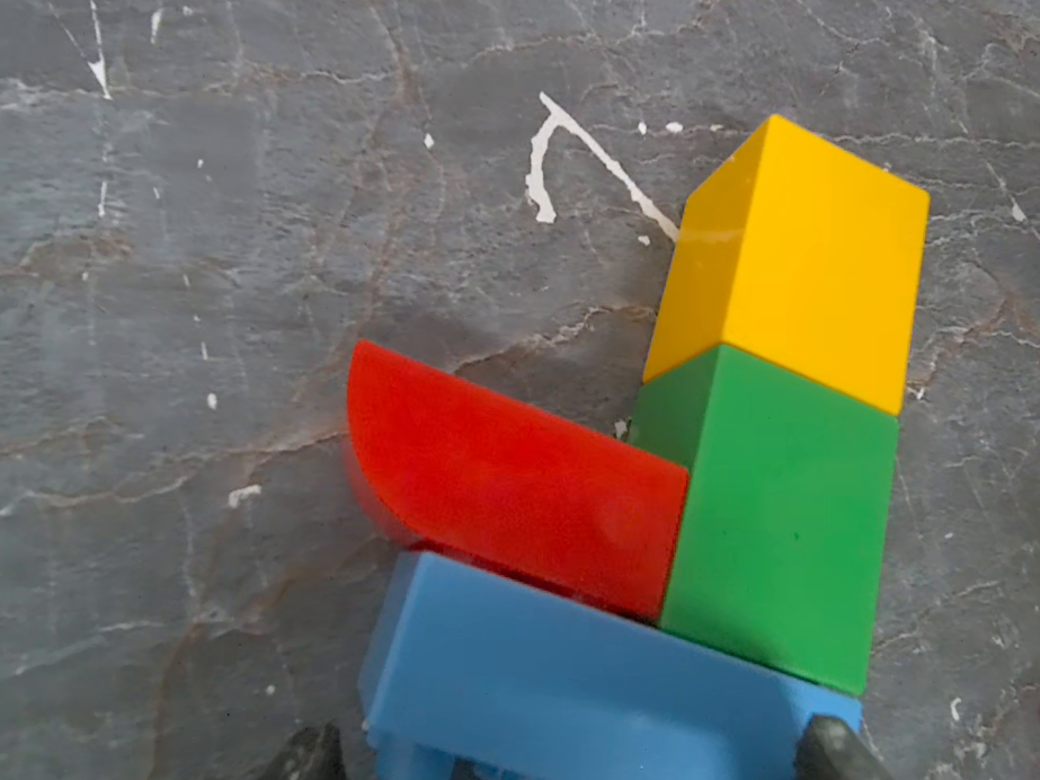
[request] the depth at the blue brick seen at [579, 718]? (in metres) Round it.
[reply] Approximately 0.09 metres.
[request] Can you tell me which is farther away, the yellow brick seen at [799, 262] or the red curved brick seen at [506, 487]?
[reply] The yellow brick.
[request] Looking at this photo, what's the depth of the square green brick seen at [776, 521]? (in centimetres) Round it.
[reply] It's roughly 11 centimetres from the lens.
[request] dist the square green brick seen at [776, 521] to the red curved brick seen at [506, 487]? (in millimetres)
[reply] Somewhere around 39 millimetres.
